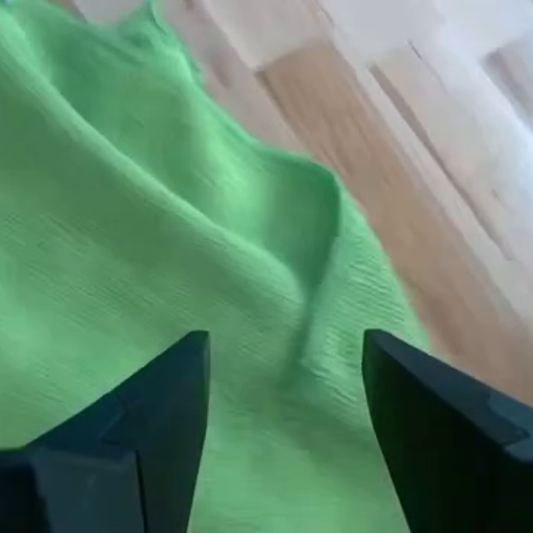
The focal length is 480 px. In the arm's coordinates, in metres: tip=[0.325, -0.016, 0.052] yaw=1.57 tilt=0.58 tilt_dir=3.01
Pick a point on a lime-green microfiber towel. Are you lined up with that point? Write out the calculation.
Lime-green microfiber towel: pixel (33, 215)
Going straight down, the gripper lands at: (261, 358)
Offset right in the image ≈ -0.081 m
Offset up in the image ≈ 0.050 m
Image right, in the arm's axes = (cos(yaw), sin(yaw)) = (cos(1.57), sin(1.57)) = (0.001, 1.000)
Image up, in the arm's axes = (-sin(yaw), cos(yaw)) = (-1.000, 0.001)
Move = offset right × image right + offset up × image up = -0.081 × (0.001, 1.000) + 0.050 × (-1.000, 0.001) = (-0.050, -0.081) m
New position = tip + move = (0.325, -0.016) + (-0.050, -0.081) = (0.275, -0.097) m
Length of the move = √((-0.050)² + (-0.081)²) = 0.095 m
Lined up (within 0.02 m)? 0.095 ≥ 0.02, so no
